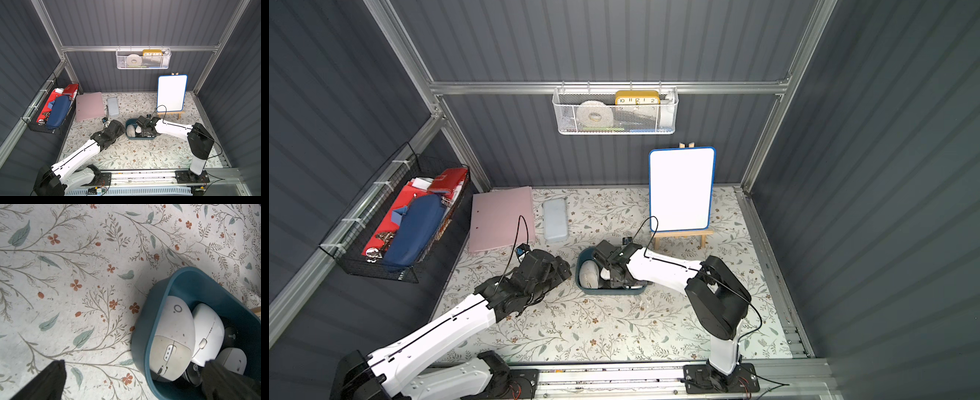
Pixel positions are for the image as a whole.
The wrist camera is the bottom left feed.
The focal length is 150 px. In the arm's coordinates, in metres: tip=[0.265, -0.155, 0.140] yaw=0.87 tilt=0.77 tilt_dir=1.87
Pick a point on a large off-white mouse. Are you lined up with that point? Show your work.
Large off-white mouse: at (171, 334)
Spot straight below the gripper: (89, 335)
Offset right in the image ≈ 0.084 m
Offset up in the image ≈ 0.004 m
Image right, in the arm's axes = (cos(yaw), sin(yaw)) = (cos(0.87), sin(0.87)) = (0.645, 0.764)
Image up, in the arm's axes = (-sin(yaw), cos(yaw)) = (-0.764, 0.645)
Move = offset right * image right + offset up * image up = 0.084 * (0.645, 0.764) + 0.004 * (-0.764, 0.645) = (0.051, 0.067) m
New position = tip + move = (0.265, -0.155) + (0.051, 0.067) = (0.316, -0.088) m
Length of the move = sqrt(0.051^2 + 0.067^2) = 0.084 m
Lined up (within 0.02 m)? 0.084 >= 0.02, so no
